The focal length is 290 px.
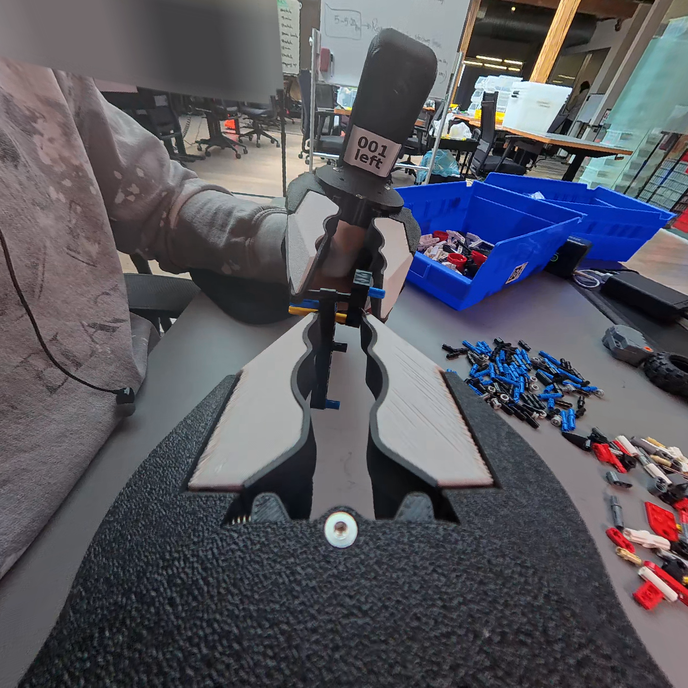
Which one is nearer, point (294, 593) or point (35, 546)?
point (294, 593)

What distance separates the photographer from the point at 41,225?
196 millimetres

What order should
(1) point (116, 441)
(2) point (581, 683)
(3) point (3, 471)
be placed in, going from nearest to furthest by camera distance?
(2) point (581, 683) < (3) point (3, 471) < (1) point (116, 441)

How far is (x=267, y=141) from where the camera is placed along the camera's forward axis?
189.31 inches

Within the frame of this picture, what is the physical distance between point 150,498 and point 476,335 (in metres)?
0.365

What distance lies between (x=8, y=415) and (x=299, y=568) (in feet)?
0.744

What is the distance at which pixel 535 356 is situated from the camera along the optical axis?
0.341 meters

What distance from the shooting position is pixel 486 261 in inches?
13.06

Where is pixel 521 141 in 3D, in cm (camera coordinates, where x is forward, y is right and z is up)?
(288.3, 177.0, 202.4)

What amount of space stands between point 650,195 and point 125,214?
610.9 centimetres

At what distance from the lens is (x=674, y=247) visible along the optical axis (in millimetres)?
3122

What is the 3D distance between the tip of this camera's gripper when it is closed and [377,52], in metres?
0.163

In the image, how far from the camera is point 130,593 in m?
0.044

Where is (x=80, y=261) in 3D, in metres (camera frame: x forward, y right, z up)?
(0.228, -0.208, 0.065)

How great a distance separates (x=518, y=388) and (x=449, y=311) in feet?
0.460

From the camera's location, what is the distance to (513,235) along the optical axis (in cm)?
54.6

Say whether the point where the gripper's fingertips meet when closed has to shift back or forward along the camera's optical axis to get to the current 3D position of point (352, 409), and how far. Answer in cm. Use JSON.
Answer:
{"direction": "forward", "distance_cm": 10.4}

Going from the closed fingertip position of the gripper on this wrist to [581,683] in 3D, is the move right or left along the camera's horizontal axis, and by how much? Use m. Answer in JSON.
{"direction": "right", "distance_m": 0.030}

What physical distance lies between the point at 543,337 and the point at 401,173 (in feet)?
15.058

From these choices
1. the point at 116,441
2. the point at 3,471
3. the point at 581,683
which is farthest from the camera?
the point at 116,441

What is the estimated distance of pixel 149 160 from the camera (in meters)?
0.306

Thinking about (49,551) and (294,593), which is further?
(49,551)

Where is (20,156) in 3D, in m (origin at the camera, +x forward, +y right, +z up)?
(0.187, -0.210, 0.121)

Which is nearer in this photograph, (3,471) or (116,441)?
(3,471)

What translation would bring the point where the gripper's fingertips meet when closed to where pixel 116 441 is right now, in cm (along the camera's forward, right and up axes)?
(6.0, -16.8, -8.6)

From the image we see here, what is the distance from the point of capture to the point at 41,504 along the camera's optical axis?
17.0 centimetres

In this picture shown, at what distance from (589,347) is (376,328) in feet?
1.273
